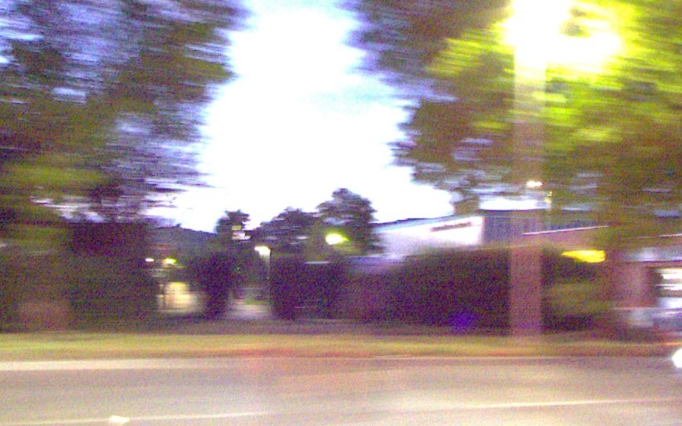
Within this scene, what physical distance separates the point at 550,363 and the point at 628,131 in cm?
448

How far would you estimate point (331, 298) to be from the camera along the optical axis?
23.7m

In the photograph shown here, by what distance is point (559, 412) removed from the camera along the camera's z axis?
8.52 m

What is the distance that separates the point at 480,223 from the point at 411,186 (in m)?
46.4

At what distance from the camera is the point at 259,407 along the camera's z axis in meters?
7.99

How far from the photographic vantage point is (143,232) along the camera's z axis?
19010mm

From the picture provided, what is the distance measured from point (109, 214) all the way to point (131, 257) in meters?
2.00

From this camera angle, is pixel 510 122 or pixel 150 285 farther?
pixel 150 285

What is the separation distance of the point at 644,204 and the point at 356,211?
1794 inches

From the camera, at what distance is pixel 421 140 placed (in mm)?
16944

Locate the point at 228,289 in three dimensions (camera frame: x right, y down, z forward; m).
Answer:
(-3.09, 1.99, 20.60)

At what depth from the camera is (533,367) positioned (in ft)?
41.3

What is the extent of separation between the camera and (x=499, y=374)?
11489 mm

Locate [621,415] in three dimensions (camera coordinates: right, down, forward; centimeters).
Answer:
(304, 214, 854)

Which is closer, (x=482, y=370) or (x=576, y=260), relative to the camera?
(x=482, y=370)

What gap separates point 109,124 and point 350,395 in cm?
968

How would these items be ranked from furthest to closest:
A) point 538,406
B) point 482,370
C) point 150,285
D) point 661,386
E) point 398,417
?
point 150,285 → point 482,370 → point 661,386 → point 538,406 → point 398,417

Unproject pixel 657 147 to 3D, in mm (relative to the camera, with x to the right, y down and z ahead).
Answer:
(5633, -1103, 14538)

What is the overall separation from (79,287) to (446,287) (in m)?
10.3

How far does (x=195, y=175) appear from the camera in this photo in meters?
19.5

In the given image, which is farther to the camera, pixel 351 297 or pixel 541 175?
pixel 351 297

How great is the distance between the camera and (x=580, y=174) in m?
15.7

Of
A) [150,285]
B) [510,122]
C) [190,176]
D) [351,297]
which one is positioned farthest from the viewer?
[351,297]
